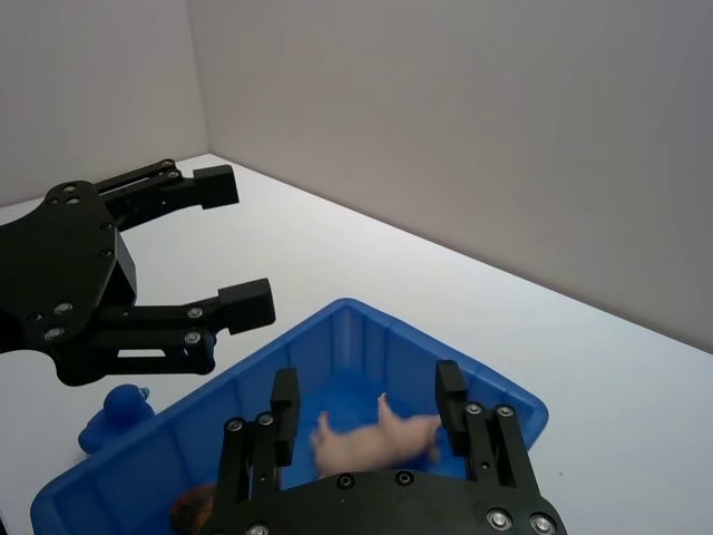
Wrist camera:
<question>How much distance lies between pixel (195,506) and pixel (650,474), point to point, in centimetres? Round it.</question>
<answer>31cm</answer>
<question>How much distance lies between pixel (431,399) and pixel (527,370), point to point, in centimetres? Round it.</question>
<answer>12cm</answer>
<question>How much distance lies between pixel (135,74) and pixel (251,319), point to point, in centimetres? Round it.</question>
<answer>72cm</answer>
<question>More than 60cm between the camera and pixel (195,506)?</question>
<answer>no</answer>
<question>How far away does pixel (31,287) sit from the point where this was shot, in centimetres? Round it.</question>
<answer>15cm</answer>
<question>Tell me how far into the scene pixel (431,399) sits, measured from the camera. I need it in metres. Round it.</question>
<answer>0.33m</answer>
